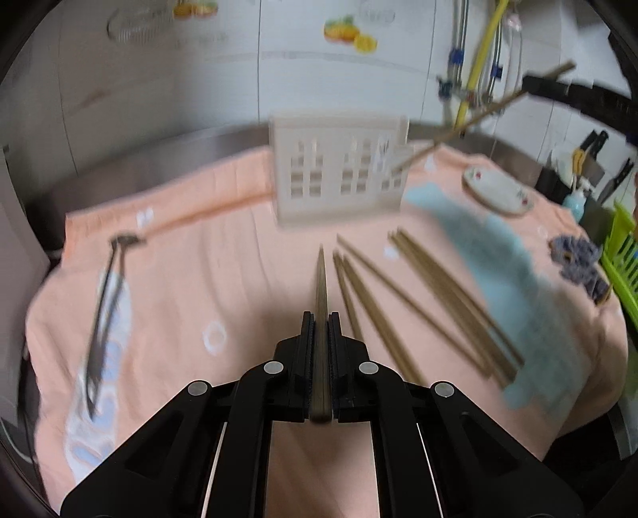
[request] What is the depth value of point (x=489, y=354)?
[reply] I'd say 189 millimetres.
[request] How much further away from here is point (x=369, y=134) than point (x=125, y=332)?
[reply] Around 69 millimetres, I think.
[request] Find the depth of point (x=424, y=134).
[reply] About 428 millimetres from the camera.
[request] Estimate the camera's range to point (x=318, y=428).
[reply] 148 millimetres or so.
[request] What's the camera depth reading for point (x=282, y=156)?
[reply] Approximately 248 millimetres.
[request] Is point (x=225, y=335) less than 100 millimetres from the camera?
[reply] No
